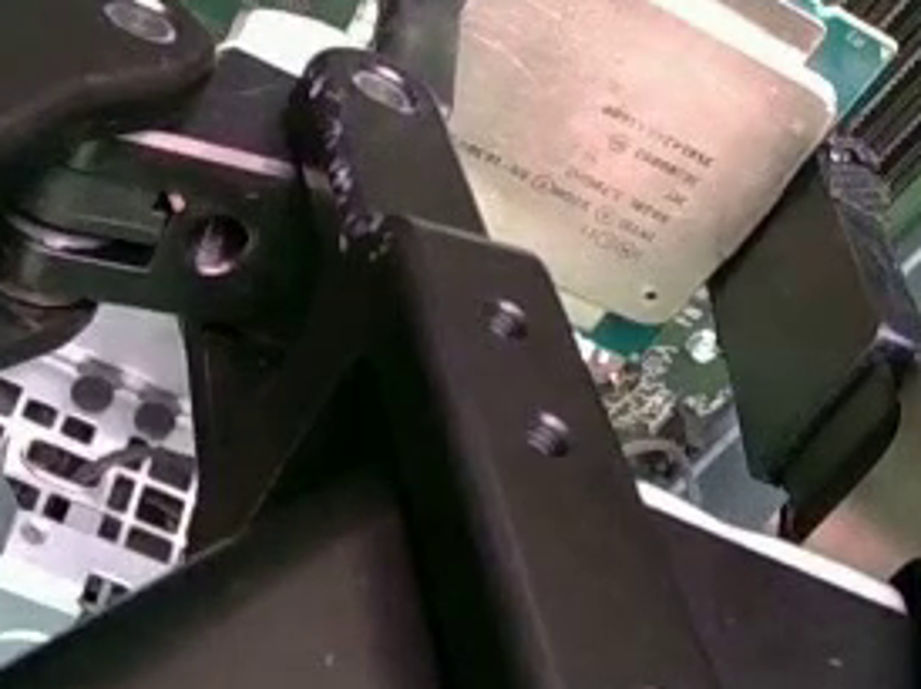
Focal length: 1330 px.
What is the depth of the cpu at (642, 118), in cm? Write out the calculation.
True size ≈ 4.2 cm
Edges: (462, 8), (775, 199)
Size in pixels = √((775 − 462)² + (199 − 8)²) = 367 px
Depth = focal length × true size / size in pixels = 1330 × 4.2 / 367 = 15.2 cm
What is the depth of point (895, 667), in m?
0.088
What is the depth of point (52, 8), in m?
0.101
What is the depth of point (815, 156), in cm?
14.8
